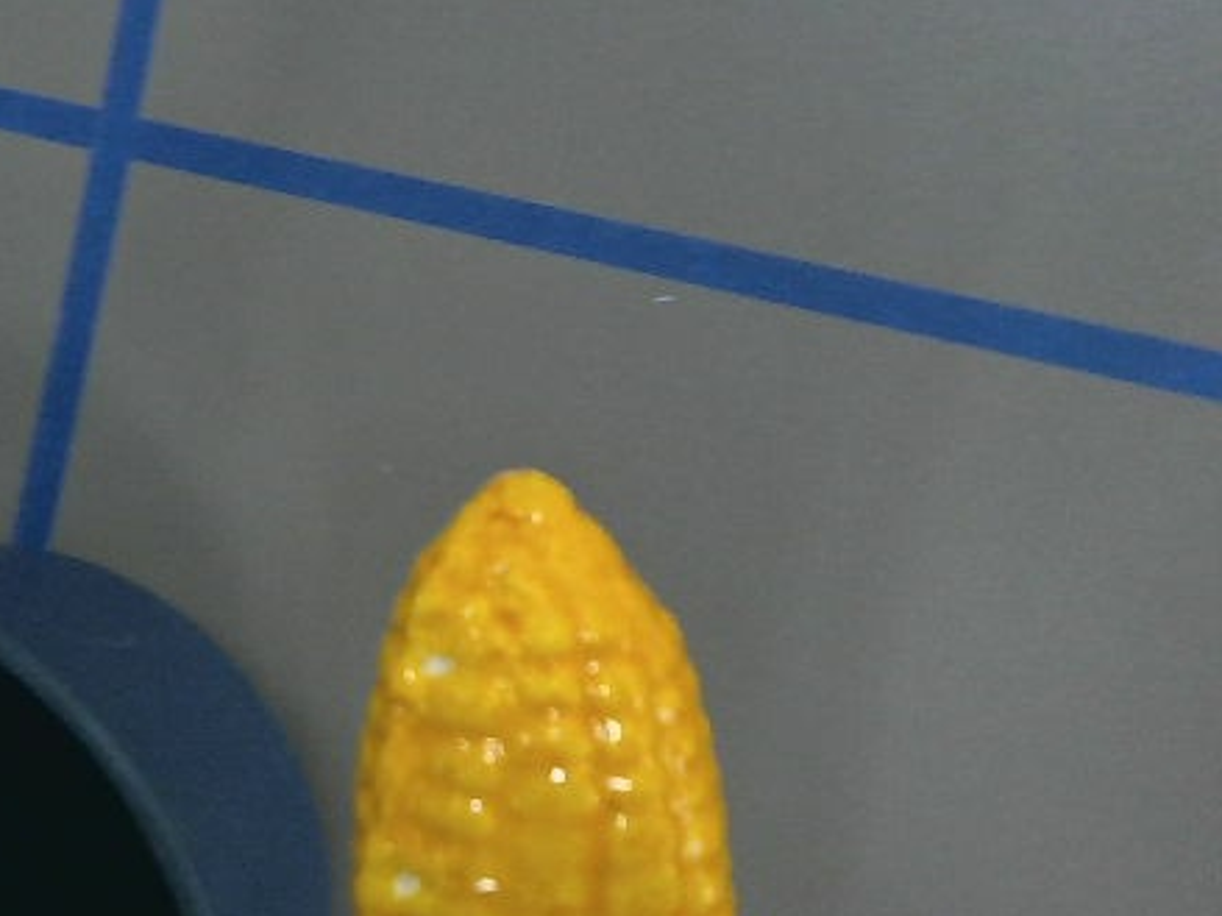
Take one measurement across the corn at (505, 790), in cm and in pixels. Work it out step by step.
True size ≈ 5.1 cm
Opposite edges: (358, 793), (720, 788)
Size in the image = √((720 − 358)² + (793 − 788)²) = 362 px
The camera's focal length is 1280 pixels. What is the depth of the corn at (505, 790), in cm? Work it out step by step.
Distance = focal length × true size / size in the image = 1280 × 5.1 / 362 = 18.0 cm
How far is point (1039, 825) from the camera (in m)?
0.269
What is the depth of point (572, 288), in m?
0.286
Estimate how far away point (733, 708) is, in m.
0.280
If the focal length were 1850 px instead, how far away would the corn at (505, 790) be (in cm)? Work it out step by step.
Distance = focal length × true size / size in the image = 1850 × 5.1 / 362 = 26.1 cm
